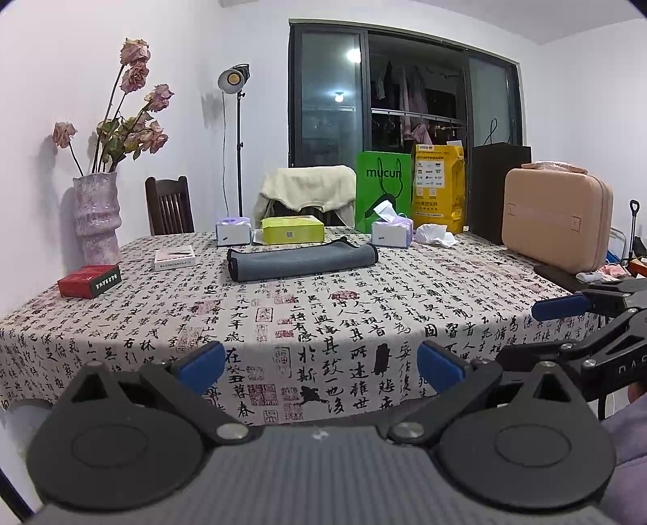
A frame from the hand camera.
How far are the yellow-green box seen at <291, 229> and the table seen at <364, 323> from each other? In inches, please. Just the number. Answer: 19.5
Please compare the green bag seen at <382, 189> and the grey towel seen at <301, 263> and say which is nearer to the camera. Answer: grey towel
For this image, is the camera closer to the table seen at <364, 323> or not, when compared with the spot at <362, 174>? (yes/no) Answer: yes
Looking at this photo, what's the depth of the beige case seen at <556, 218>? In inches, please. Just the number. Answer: 21.2
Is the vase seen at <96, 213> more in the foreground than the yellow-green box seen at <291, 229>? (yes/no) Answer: yes
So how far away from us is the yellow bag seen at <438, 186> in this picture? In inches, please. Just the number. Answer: 37.1
